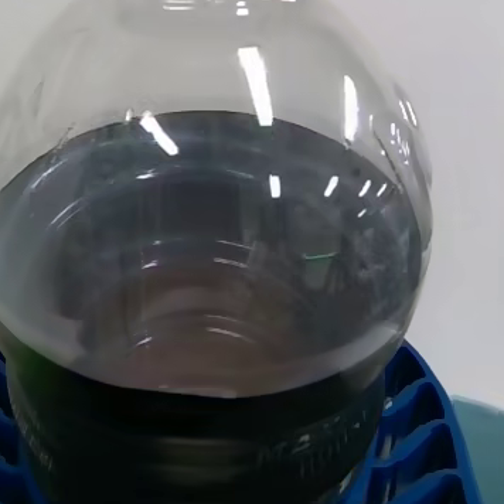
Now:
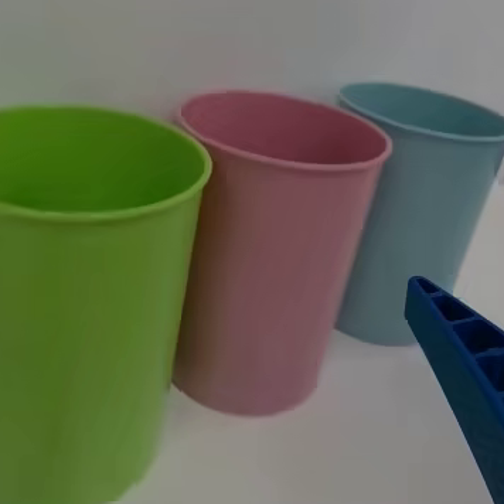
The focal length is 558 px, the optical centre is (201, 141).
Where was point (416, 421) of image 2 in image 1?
out of view
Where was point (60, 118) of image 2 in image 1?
out of view
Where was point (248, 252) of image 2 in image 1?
out of view
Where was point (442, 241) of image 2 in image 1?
out of view
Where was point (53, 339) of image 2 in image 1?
out of view
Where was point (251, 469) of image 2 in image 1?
out of view
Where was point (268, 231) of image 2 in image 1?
out of view
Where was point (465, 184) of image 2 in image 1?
out of view
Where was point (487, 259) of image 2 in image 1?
out of view
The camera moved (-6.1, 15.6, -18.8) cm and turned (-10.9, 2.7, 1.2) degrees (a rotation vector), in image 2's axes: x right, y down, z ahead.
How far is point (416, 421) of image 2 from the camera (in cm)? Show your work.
Same point in image 1: out of view, so can't triangulate
Depth by eye ~ 46.0 cm
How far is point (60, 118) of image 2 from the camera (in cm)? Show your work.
Same point in image 1: out of view, so can't triangulate
Depth by eye ~ 40.5 cm
